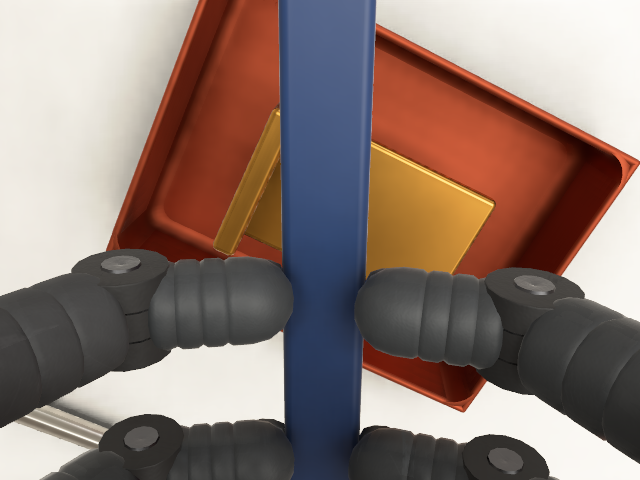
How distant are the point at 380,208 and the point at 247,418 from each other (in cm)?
14.9

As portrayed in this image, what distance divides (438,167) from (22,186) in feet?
0.599

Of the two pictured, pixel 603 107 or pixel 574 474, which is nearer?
pixel 603 107

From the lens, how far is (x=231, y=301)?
0.101 m

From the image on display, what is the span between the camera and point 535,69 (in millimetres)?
236

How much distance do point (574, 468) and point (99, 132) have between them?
28.0 cm

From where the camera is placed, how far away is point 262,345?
28.9cm

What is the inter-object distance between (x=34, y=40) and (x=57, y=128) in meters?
0.036

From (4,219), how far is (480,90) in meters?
0.216

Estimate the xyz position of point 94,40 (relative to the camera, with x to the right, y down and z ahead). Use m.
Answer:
(-0.091, -0.081, 0.242)

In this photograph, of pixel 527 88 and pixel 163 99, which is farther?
pixel 527 88

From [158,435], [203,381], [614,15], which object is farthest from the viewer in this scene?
[203,381]

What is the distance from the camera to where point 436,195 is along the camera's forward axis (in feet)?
0.688

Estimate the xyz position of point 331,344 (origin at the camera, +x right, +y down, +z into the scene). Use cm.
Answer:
(0.2, 2.1, 11.7)

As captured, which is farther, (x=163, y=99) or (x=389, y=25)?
(x=389, y=25)

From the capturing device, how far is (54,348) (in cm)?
8.6

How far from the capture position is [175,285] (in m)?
0.101

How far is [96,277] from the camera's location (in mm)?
97

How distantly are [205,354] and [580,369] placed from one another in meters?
0.230

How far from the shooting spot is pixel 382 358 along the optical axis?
0.253 meters

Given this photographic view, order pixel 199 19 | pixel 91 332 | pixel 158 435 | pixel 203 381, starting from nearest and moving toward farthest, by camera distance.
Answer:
pixel 91 332, pixel 158 435, pixel 199 19, pixel 203 381

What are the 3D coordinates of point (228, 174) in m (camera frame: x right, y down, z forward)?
(-0.039, -0.028, 0.256)

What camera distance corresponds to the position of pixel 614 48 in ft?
0.761
